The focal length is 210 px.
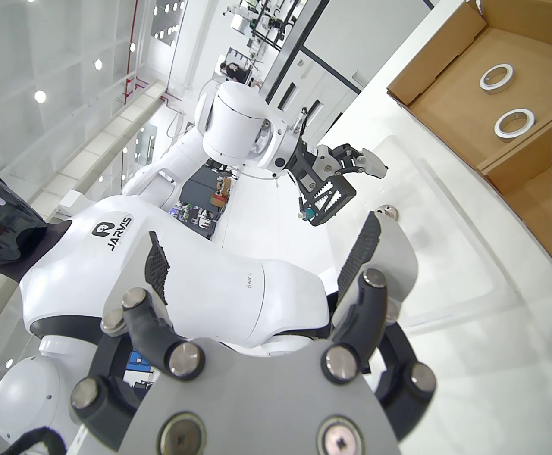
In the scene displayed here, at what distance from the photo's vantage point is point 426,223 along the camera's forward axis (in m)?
0.346

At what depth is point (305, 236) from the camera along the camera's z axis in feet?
6.402

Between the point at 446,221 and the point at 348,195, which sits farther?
the point at 446,221

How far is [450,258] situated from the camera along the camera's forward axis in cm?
29.6

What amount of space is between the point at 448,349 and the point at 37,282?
0.624 metres

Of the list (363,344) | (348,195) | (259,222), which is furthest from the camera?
(259,222)

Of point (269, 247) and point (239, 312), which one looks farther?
point (269, 247)

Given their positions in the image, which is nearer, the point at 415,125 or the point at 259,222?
the point at 415,125

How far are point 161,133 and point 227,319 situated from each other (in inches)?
259.40

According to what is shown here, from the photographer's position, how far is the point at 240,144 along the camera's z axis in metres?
0.301

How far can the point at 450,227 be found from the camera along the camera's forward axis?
1.018 feet

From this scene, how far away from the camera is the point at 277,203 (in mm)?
2856

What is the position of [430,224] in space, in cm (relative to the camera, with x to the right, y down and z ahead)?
(28.1, 0.8, 34.0)

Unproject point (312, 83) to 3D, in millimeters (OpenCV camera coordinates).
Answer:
(185, -553, 824)

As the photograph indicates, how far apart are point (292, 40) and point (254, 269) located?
2.781ft

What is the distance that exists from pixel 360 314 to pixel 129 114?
6.671m

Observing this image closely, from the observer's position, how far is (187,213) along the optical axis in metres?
4.750

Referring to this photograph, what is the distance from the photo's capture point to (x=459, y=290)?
27.2cm

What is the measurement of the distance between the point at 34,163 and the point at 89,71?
216.3cm

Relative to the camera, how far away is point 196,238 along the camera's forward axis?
47.5 cm

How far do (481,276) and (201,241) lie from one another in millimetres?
498

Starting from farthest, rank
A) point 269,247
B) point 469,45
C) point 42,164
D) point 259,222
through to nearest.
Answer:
point 42,164
point 259,222
point 269,247
point 469,45

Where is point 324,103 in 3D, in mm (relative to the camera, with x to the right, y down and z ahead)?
(255, -506, 889)
